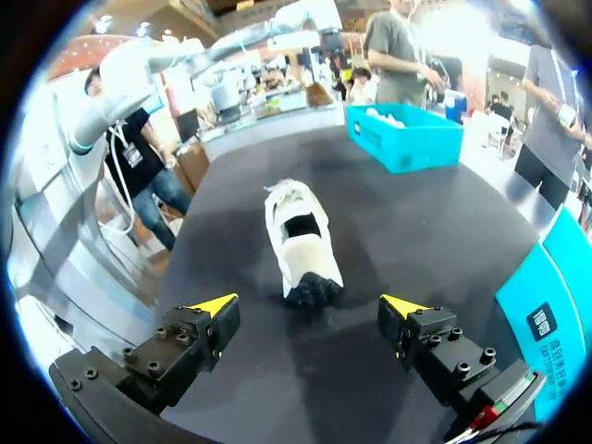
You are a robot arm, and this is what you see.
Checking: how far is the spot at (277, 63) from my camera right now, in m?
1.975 m
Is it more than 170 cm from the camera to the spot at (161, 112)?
yes
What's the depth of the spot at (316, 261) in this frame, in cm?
23.9 cm
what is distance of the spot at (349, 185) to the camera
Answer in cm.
49.9 cm
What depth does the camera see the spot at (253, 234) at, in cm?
42.1 cm
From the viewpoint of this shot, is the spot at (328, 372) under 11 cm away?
no
